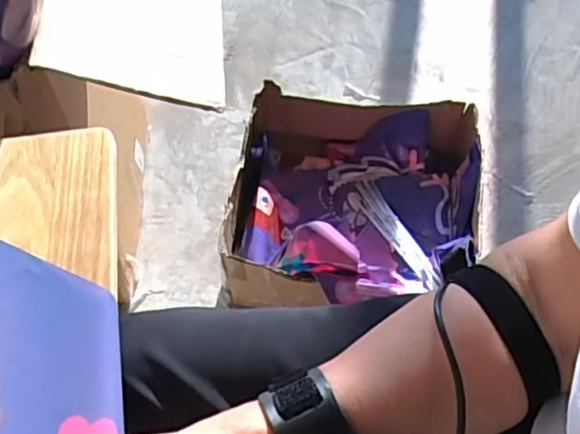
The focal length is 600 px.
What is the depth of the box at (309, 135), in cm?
100.8
